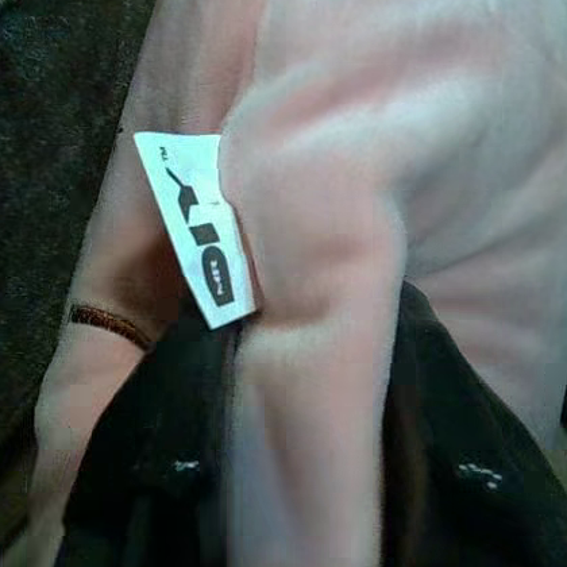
distance the small white tag seen at (181,164) to the fabric seen at (388,80) (centimeters) = 3.8
length of the small white tag seen at (181,164) (centimeters) = 3.1
the small white tag seen at (181,164) camera distance (centimeters) = 8.5
